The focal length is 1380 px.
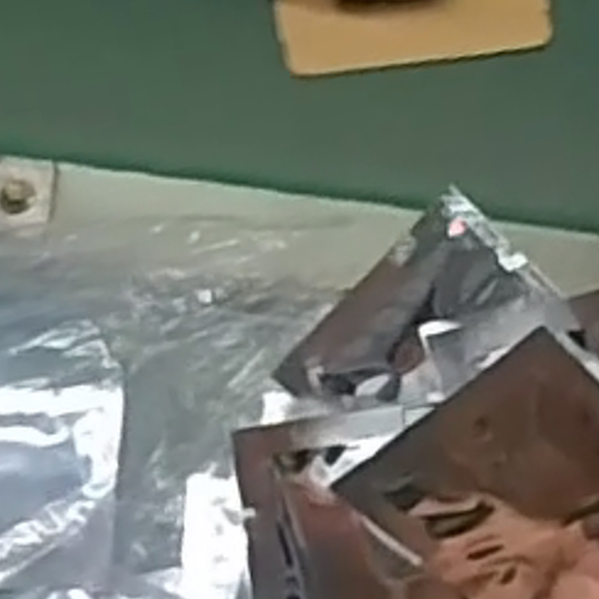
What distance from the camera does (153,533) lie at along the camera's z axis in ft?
1.380

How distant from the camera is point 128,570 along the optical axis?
1.366 feet

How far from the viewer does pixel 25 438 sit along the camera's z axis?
1.414 feet

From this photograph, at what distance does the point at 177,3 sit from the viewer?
686 mm

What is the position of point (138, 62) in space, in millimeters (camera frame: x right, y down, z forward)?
(-79, -117, 686)

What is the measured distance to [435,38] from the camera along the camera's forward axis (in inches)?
19.73

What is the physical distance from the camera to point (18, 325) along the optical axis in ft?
1.464

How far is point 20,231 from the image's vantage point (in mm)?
460

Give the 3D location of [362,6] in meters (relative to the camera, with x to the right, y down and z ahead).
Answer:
(0.023, -0.106, 0.503)

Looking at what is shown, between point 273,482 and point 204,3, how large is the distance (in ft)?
1.335

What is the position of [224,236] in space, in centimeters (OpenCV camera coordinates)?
(-2.2, -1.9, 41.1)

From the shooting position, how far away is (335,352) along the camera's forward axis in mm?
327

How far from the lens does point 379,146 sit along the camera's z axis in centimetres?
68.4

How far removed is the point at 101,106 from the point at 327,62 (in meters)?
0.215
